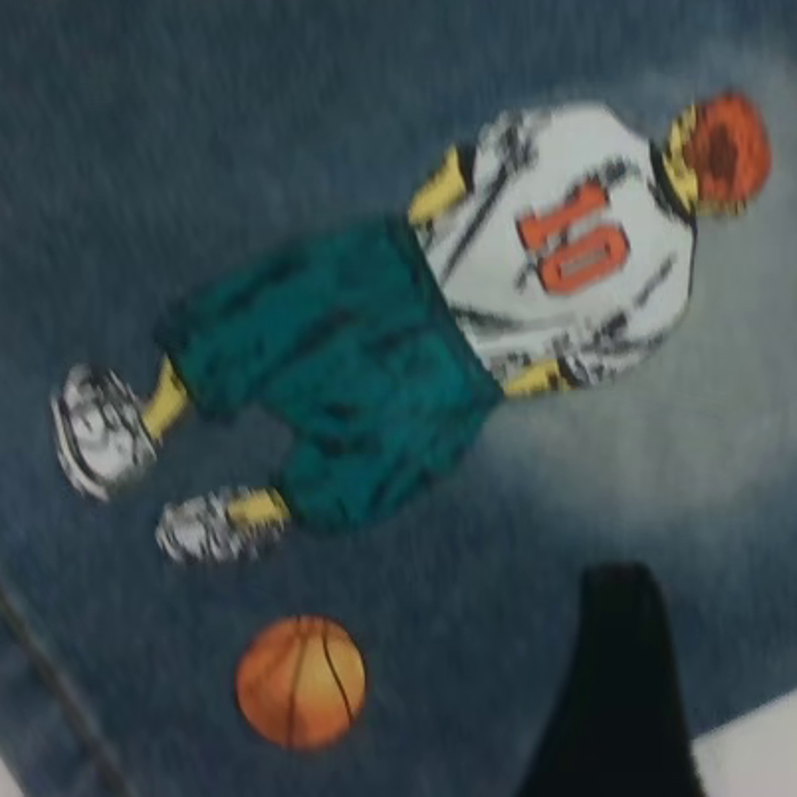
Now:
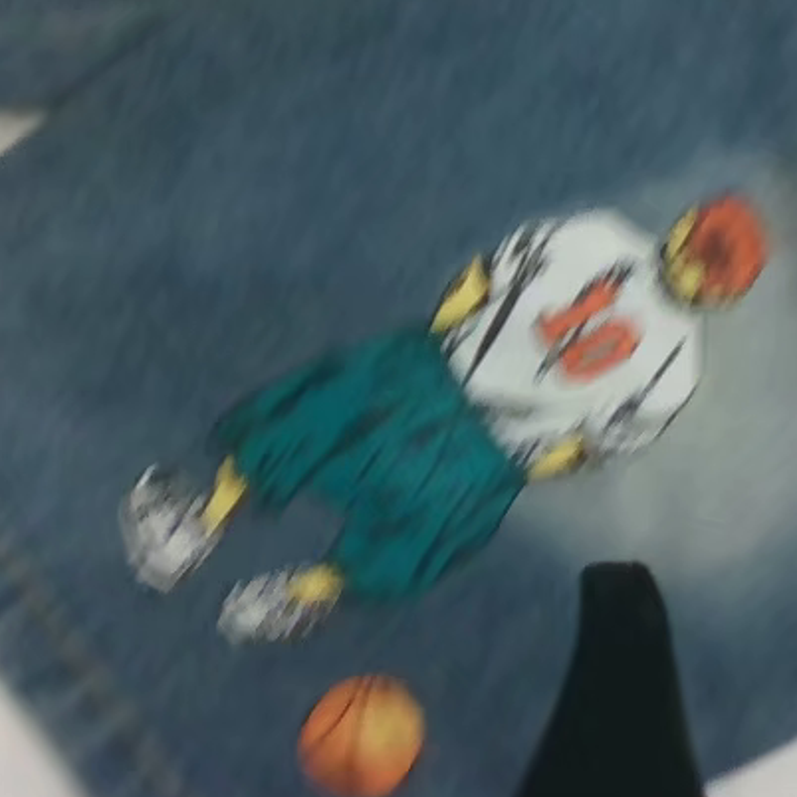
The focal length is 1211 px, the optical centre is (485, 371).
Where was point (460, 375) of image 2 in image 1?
[434, 278]
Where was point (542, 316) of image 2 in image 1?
[525, 216]
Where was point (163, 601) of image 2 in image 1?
[97, 511]
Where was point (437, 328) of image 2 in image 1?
[412, 222]
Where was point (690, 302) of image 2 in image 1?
[689, 210]
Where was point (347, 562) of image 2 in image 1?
[299, 482]
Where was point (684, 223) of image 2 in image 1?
[686, 120]
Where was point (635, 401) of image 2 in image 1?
[622, 318]
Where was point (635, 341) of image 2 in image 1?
[625, 252]
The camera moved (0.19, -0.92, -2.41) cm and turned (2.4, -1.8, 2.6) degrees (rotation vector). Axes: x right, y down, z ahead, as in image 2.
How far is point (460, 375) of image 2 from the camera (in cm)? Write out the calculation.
Same point in image 1: (434, 278)
Lens distortion: small
Without the rotation = (434, 278) rotated by (-2.4, 1.8, -2.6) degrees = (469, 330)
Disparity in y = 330 - 375 = -45 px
Pixels from centre = 330 - 371 = -41 px
Depth = (focal length · move down - pixels from centre · move ahead) / disparity = (1211 · (-0.92) - (-41) · (-2.41)) / (-45) = (-1114.12 - 98.81) / (-45) = -1212.93 / (-45) = 27.0 cm
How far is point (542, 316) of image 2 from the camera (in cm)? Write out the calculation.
Same point in image 1: (525, 216)
Lens distortion: small
Without the rotation = (525, 216) rotated by (-2.4, 1.8, -2.6) degrees = (557, 265)
Disparity in y = 265 - 316 = -51 px
Pixels from centre = 265 - 371 = -106 px
Depth = (focal length · move down - pixels from centre · move ahead) / disparity = (1211 · (-0.92) - (-106) · (-2.41)) / (-51) = (-1114.12 - 255.46) / (-51) = -1369.58 / (-51) = 26.9 cm
